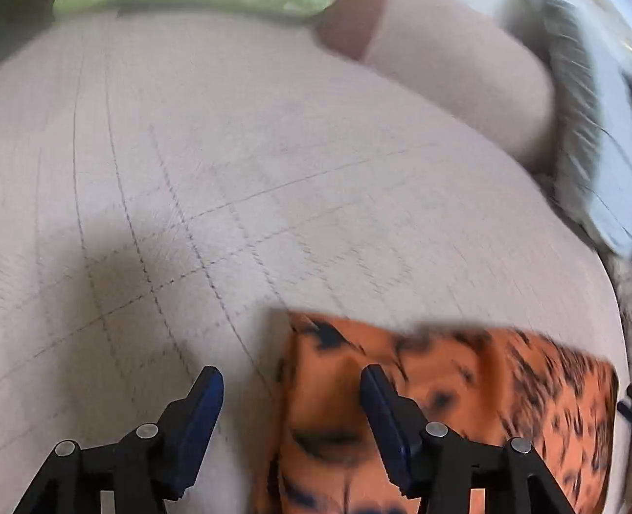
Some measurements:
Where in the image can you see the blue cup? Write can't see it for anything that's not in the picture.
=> can't see it
Find the distance between the orange floral garment at [459, 400] and the camera. Write can't see it for anything that's not in the picture.
=> Looks like 13.5 centimetres.
